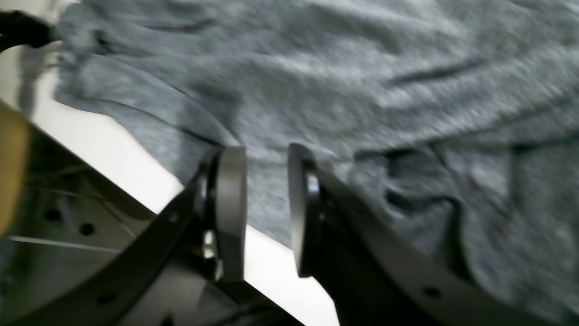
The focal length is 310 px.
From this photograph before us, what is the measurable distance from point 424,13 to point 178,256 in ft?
0.646

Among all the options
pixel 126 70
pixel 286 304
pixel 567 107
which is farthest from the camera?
pixel 126 70

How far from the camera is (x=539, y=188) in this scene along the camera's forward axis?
0.180 m

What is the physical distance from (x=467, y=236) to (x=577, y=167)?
0.063 meters

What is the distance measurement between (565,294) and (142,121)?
0.376 metres

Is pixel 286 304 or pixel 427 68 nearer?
pixel 427 68

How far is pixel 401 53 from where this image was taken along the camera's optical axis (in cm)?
19.6

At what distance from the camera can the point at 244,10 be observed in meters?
0.267

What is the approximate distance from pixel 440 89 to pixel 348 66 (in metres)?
0.056

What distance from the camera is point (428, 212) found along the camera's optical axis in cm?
19.9

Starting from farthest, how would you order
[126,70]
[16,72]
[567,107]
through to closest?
[16,72]
[126,70]
[567,107]

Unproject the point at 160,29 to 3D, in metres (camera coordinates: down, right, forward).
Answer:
(-0.147, -0.143, 0.343)

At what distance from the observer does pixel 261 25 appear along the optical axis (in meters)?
0.253

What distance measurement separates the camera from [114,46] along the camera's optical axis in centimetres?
37.8

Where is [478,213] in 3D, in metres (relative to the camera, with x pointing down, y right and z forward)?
(0.030, 0.110, 0.191)

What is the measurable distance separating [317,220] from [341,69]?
0.144 m

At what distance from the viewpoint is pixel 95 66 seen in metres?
0.384

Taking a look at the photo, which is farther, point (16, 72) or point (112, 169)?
point (16, 72)

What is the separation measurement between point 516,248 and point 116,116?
1.306 ft

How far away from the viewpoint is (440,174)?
203 mm

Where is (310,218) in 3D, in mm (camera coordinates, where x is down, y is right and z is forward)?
(16, 6, 89)

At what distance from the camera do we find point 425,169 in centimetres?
20.7

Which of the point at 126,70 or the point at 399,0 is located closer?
the point at 399,0
